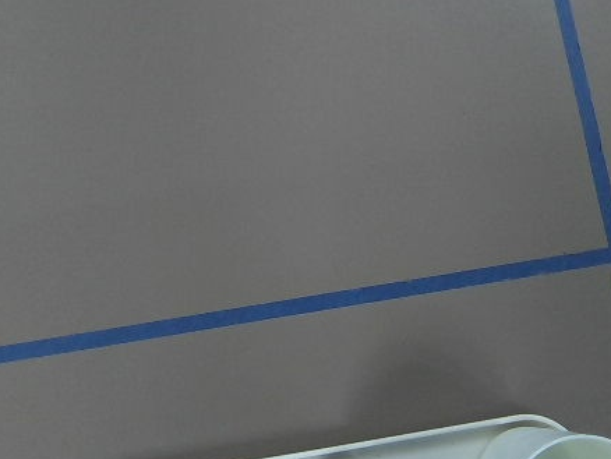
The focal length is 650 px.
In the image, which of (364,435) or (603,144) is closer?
(364,435)

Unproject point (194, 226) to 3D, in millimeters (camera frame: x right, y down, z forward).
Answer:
(-69, -2, 403)

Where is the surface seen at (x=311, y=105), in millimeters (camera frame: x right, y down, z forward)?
(4, -79, 413)

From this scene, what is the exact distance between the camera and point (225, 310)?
0.396m

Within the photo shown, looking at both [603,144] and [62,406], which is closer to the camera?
[62,406]

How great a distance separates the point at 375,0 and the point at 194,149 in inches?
6.03

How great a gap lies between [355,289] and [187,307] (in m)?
0.103

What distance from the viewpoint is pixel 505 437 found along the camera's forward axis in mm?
373

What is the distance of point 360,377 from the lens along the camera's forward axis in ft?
1.288

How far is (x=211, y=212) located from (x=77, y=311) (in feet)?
0.330

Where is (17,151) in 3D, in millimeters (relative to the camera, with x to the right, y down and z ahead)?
(-180, -49, 407)

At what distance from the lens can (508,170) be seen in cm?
41.0

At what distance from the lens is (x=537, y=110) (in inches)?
16.33

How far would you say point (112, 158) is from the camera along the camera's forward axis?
1.336ft

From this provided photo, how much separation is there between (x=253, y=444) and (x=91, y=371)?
10.6 centimetres

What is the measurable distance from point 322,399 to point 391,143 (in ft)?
0.540

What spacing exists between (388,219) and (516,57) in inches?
5.35

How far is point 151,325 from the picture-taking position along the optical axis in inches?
15.54

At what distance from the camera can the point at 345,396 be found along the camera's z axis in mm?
391

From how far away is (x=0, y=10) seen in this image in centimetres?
41.8
